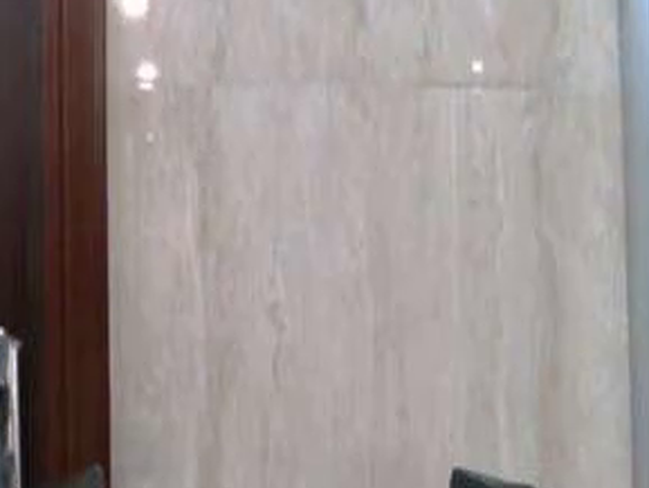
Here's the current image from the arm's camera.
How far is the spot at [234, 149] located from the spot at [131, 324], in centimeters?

It's about 15.6 cm.

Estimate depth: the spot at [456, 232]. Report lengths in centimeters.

73.1 cm from the camera.

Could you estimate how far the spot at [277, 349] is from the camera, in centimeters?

About 68.6 cm.

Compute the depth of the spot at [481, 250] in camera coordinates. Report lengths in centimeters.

Approximately 73.5 cm.

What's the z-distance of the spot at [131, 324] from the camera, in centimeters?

I'd say 65.7 cm.

